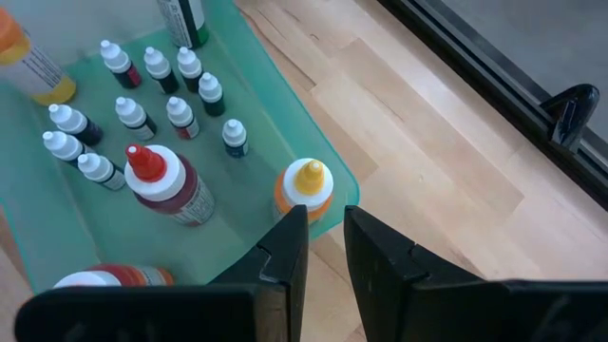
What depth would a depth sensor at the camera report for the point at (36, 192) (millimeters)? Around 225 millimeters.
Would the point at (387, 270) be farther from the viewpoint than the point at (263, 132)? True or false? False.
How much more distant than the point at (78, 284) is the point at (572, 203) (millimeters)? By about 151 millimeters.
What's the depth of the point at (337, 33) in this frame (millimeters)? Roughly 317 millimeters.
What's the depth of the point at (434, 142) in this frame (millimeters)? 292 millimeters, roughly.
What distance is there between the point at (572, 203) and the point at (36, 192) (millimeters)? They're about 454 millimeters apart.
